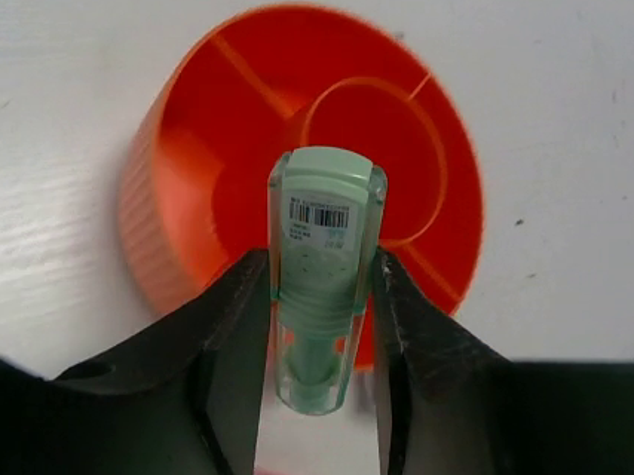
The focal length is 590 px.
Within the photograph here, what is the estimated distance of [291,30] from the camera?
25.4cm

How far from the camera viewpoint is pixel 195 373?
3.03 inches

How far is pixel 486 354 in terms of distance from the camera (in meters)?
0.083

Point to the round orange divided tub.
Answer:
[162, 193]

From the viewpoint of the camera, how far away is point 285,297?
15.1cm

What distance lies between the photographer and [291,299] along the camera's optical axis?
0.150 metres

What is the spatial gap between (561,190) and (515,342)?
0.129 meters

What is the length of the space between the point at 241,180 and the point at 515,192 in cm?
23.5

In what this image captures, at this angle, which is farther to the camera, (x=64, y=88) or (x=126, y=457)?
(x=64, y=88)

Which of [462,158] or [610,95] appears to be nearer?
[462,158]

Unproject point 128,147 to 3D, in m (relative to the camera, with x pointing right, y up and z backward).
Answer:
(-0.092, 0.044, -0.286)

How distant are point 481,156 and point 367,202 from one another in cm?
29.4

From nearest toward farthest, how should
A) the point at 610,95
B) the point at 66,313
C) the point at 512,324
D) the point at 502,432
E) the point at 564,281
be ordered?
the point at 502,432, the point at 66,313, the point at 512,324, the point at 564,281, the point at 610,95

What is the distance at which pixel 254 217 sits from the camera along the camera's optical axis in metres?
0.246

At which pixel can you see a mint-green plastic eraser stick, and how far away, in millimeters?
(319,227), 136 millimeters

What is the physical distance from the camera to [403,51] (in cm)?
25.9

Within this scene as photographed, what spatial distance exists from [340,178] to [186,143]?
0.539 feet

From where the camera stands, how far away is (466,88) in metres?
0.407

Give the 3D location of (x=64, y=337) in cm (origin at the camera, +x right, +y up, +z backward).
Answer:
(-10.9, -4.3, -26.0)
